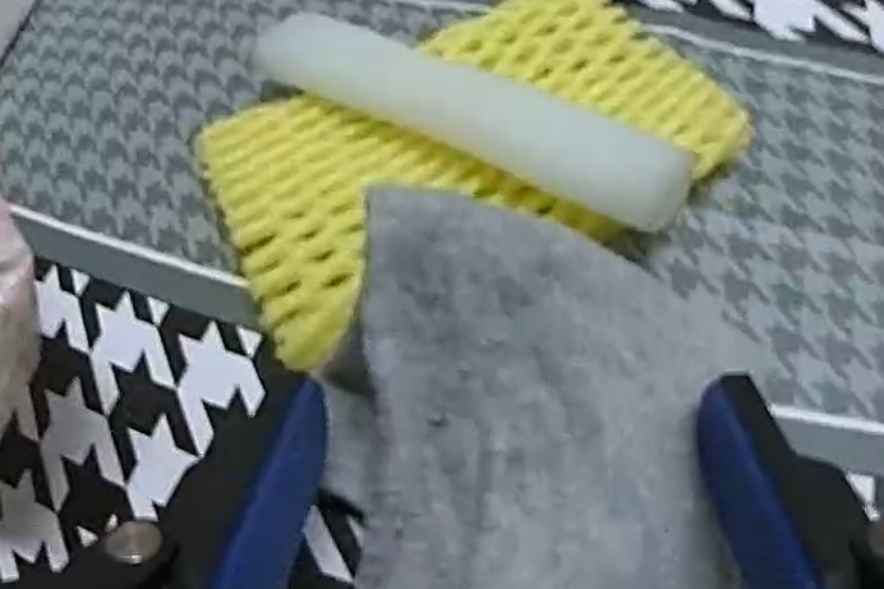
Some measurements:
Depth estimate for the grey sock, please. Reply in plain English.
The estimated depth of the grey sock from the camera is 113 millimetres.
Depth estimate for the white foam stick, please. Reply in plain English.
The estimated depth of the white foam stick from the camera is 155 millimetres.
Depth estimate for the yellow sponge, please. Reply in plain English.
The estimated depth of the yellow sponge from the camera is 167 millimetres.
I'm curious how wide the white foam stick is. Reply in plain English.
The white foam stick is approximately 18 millimetres in width.
